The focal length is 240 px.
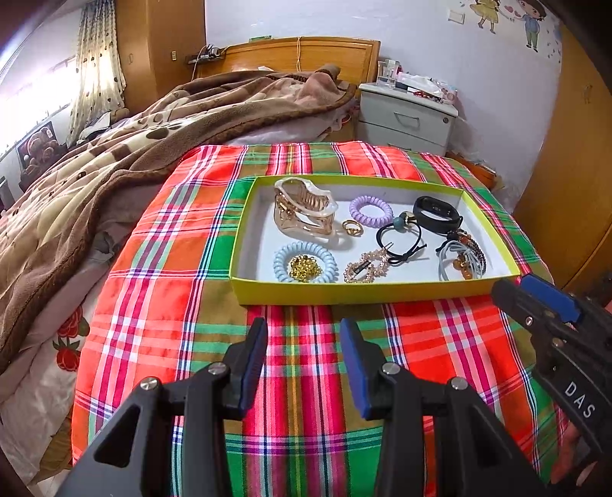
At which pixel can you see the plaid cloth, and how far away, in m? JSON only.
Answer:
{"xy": [160, 306], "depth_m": 0.176}

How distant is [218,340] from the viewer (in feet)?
0.533

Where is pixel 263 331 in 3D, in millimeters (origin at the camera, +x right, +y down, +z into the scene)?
(-19, 33, 109)

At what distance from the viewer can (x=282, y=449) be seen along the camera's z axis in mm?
113

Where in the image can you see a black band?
(436, 214)

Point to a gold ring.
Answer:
(352,228)

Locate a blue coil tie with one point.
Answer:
(305, 247)

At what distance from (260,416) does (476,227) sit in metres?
0.309

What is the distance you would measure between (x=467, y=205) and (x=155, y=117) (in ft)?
3.699

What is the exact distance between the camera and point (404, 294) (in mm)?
174

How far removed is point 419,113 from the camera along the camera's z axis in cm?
68.6

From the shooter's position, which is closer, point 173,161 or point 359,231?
point 359,231

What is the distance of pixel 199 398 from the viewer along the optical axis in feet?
0.197

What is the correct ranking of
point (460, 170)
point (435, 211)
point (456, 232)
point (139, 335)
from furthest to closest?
point (460, 170), point (435, 211), point (456, 232), point (139, 335)

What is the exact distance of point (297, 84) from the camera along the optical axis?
0.851 meters

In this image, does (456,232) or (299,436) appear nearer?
(299,436)

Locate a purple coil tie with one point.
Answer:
(371, 211)

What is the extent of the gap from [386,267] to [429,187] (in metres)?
0.144

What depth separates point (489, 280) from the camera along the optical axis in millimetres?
164

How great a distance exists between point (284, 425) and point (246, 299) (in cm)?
9.8

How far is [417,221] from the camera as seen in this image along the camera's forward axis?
0.250 m

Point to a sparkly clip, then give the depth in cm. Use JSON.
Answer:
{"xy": [365, 268], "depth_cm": 20.3}

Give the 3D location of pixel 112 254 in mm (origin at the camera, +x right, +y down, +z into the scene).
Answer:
(-359, -16, 337)
